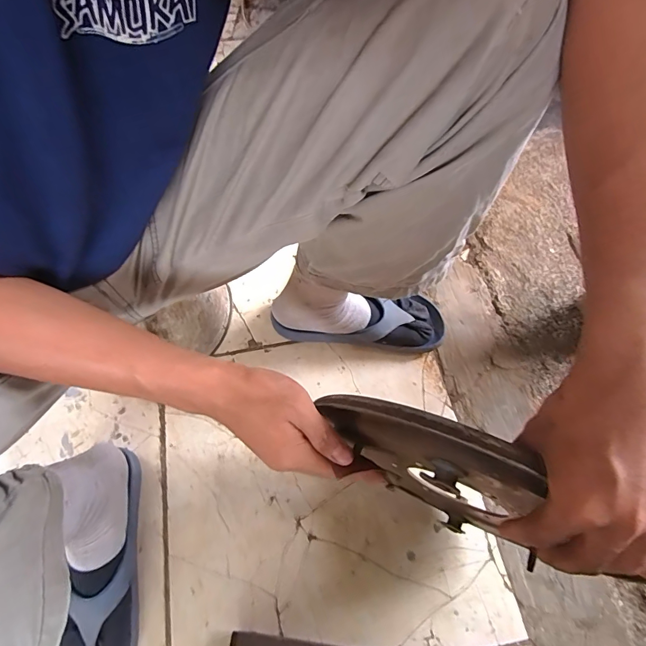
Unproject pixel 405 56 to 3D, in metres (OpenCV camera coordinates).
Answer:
(0.044, -0.144, 0.212)

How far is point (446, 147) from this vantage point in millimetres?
248

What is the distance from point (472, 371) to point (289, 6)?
0.51 metres

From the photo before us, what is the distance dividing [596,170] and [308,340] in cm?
43.4

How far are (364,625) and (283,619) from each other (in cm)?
9.3

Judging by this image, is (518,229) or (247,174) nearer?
(247,174)

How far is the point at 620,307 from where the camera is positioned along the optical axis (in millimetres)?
201

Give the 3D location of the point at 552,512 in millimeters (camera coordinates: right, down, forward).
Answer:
(129, 106, 231)

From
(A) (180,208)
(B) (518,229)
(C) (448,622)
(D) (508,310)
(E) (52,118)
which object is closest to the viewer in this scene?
(E) (52,118)

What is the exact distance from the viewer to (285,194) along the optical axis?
29.1 cm

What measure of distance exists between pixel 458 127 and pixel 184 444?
49.8 cm

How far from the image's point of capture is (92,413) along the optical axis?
1.837 feet

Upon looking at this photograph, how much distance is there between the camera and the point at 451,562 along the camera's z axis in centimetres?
49.4

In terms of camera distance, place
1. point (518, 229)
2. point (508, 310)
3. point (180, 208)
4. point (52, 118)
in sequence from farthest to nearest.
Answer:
point (518, 229) → point (508, 310) → point (180, 208) → point (52, 118)

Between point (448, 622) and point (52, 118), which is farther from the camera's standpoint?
point (448, 622)

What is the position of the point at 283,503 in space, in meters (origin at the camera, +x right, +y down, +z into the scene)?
(-0.052, 0.231, 0.515)

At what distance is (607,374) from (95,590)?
502mm

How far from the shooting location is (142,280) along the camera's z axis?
1.233 feet

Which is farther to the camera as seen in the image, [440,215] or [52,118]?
[440,215]

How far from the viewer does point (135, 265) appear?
1.190ft

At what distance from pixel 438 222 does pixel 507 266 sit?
42.2 cm

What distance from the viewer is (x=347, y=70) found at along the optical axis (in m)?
0.23

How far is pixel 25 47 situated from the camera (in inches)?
6.87
